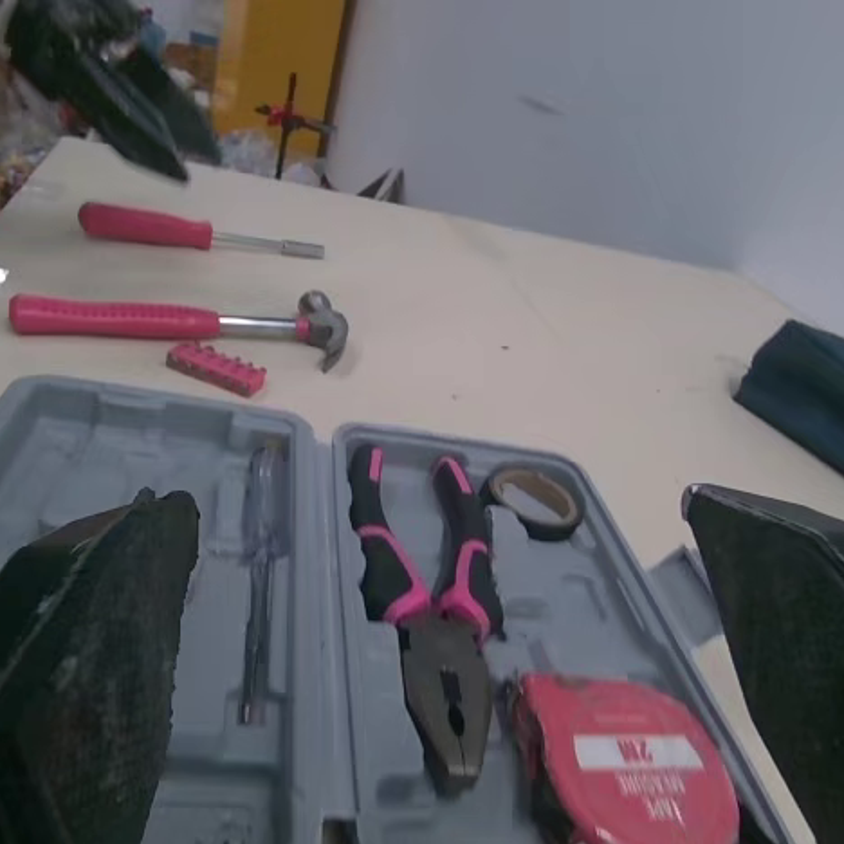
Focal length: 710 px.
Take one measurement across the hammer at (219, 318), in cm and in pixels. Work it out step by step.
Actual size ≈ 16.9 cm
Opposite edges: (17, 294), (347, 334)
Size in the image = √((347 − 17)² + (334 − 294)²) = 332 px
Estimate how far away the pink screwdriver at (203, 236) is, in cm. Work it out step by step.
Actual size ≈ 17.3 cm
Opposite edges: (77, 217), (323, 255)
Size in the image = √((323 − 77)² + (255 − 217)²) = 249 px
Distance = focal length × actual size / size in the image = 710 × 17.3 / 249 = 49.3 cm
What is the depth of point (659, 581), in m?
0.269
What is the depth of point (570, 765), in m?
0.190
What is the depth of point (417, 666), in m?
0.215
